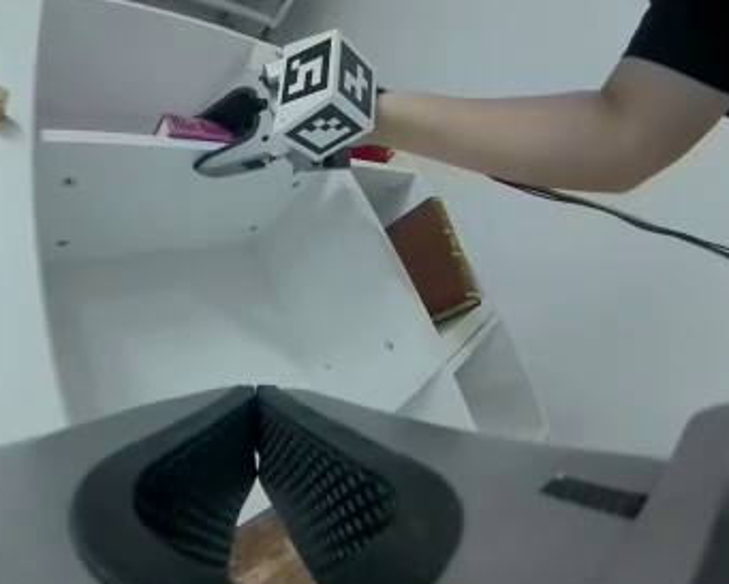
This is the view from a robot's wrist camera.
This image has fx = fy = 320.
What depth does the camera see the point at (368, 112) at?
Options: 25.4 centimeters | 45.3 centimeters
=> 25.4 centimeters
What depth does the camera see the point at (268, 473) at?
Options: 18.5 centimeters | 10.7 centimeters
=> 10.7 centimeters
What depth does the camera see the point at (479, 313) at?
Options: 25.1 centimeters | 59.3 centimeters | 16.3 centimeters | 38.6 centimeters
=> 59.3 centimeters
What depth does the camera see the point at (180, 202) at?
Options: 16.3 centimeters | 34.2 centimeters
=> 34.2 centimeters
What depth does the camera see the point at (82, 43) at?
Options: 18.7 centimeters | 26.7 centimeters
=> 26.7 centimeters
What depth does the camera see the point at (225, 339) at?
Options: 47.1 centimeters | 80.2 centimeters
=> 47.1 centimeters
